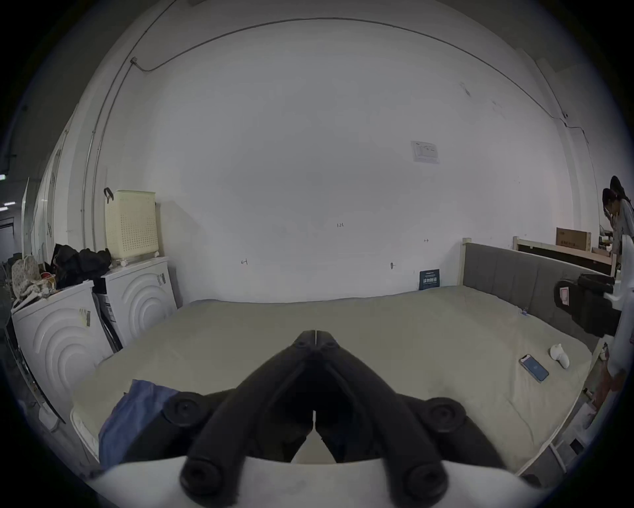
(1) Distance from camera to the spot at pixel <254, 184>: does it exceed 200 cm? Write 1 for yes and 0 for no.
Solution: 0
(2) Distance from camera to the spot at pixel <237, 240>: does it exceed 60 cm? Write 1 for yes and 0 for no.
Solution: 1
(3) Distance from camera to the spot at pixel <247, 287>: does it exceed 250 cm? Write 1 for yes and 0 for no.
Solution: 0
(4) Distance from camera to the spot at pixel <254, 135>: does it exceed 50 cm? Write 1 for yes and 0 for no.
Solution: 1
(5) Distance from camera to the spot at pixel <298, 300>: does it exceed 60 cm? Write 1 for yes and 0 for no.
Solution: 1
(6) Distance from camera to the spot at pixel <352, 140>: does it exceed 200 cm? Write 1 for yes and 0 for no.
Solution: 0
